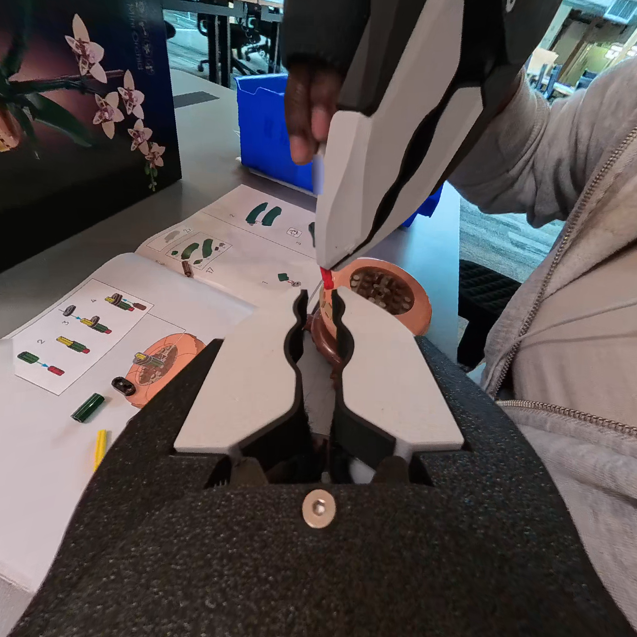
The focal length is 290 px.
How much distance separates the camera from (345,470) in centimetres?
18.3

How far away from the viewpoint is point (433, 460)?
6.1 centimetres

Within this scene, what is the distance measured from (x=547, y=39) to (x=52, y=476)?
7185mm

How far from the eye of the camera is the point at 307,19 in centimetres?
8.5

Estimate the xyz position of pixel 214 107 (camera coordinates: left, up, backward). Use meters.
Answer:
(0.214, 0.436, -0.578)

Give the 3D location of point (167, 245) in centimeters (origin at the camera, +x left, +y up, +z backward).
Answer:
(14.9, 7.3, -28.1)

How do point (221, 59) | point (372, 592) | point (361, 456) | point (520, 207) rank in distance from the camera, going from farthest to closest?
point (221, 59)
point (520, 207)
point (361, 456)
point (372, 592)

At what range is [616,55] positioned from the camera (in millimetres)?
4099

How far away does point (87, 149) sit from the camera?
9.55 inches

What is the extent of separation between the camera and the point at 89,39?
0.21 m

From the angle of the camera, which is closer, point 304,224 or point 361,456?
point 361,456

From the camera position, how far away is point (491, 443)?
6.4 cm

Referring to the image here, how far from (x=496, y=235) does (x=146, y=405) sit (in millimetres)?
2611

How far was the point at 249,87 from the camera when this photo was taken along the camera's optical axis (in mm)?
380

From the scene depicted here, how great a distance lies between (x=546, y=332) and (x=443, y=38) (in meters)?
0.17

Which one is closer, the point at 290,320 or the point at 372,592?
the point at 372,592

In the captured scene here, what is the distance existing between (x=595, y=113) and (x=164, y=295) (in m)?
0.40
